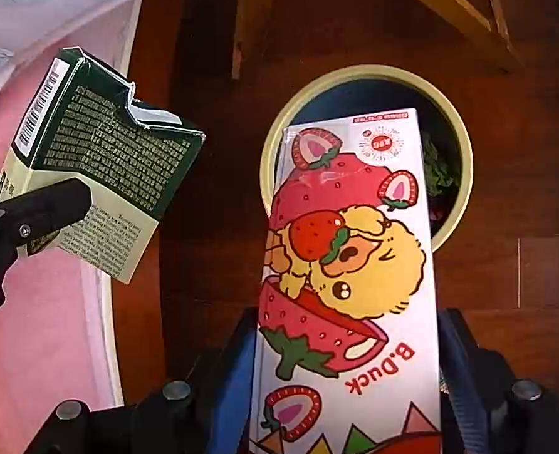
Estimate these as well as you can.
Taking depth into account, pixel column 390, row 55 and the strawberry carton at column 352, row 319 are 65.4 centimeters apart.
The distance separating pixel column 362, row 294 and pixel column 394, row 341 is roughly 1.6 centimeters.
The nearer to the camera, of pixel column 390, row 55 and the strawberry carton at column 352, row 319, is the strawberry carton at column 352, row 319.
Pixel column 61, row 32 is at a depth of 20.9 centimeters.
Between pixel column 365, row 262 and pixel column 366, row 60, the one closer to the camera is pixel column 365, row 262.
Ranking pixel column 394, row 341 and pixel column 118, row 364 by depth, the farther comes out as pixel column 118, row 364.
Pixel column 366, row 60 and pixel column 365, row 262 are 64.1 centimeters apart.
